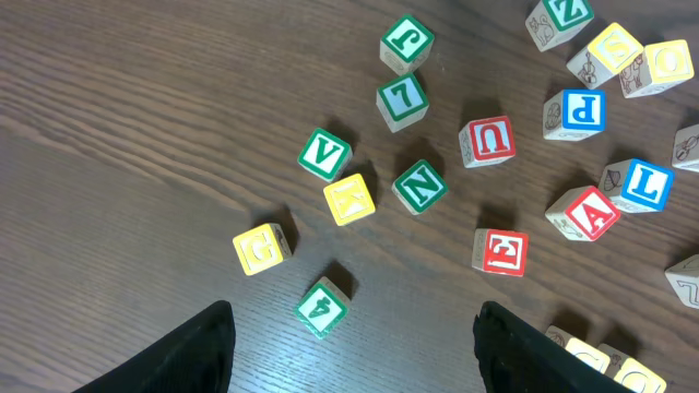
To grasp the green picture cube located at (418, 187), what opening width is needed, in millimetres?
32

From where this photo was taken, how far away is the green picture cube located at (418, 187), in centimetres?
25.5

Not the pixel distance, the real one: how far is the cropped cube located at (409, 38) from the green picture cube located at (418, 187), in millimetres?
113

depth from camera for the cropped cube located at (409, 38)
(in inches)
10.5

